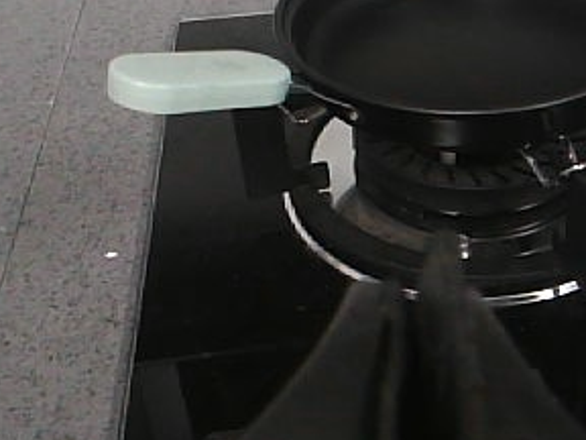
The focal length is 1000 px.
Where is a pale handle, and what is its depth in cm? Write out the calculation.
Position in the image: (171, 82)
Opposite edges: (108, 85), (289, 78)
Size in the image = sqrt((289 - 108)^2 + (85 - 78)^2) = 181 px
Real size ≈ 6.1 cm
Distance = focal length * real size / size in the image = 1000 * 6.1 / 181 = 33.7 cm
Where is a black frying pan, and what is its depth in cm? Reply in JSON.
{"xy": [460, 35], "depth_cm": 45.5}
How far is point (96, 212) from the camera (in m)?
0.457
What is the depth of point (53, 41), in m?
0.581
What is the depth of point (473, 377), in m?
0.092
